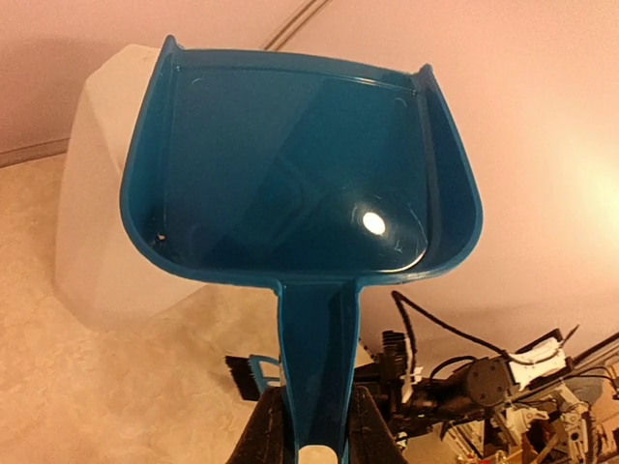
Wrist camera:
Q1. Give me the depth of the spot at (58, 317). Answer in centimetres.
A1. Looks like 33 cm.

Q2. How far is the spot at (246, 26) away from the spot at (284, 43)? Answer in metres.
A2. They're about 0.15 m apart.

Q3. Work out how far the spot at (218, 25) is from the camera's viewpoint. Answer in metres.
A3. Approximately 0.50 m.

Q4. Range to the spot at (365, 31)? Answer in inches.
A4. Roughly 24 in.

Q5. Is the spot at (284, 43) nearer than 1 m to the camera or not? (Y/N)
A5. Y.

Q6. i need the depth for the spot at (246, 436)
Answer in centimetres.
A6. Close to 7 cm.

